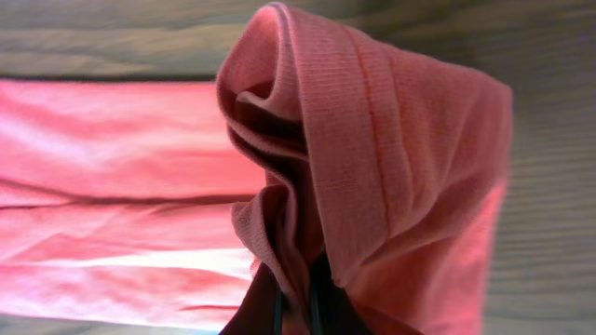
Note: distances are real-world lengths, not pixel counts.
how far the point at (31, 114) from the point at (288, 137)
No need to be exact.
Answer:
200 millimeters
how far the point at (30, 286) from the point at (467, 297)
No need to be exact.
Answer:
291 millimeters
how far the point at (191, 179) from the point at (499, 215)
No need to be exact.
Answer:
178 millimeters
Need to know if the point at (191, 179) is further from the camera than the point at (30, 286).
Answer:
No
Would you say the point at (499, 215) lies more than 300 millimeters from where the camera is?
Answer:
No
